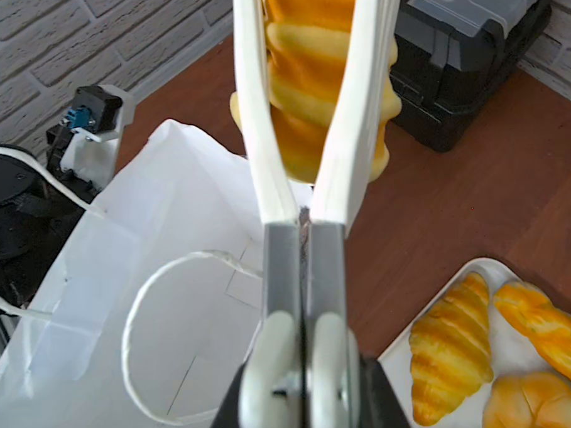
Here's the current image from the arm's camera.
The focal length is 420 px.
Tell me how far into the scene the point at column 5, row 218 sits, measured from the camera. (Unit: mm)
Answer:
328 millimetres
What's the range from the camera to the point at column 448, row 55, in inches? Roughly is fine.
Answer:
16 inches
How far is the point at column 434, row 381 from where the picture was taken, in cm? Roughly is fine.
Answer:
43 centimetres
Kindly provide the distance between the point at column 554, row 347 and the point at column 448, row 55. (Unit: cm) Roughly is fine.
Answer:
29 centimetres
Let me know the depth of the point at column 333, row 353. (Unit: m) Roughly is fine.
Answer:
0.07 metres
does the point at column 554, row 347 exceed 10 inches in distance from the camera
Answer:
yes
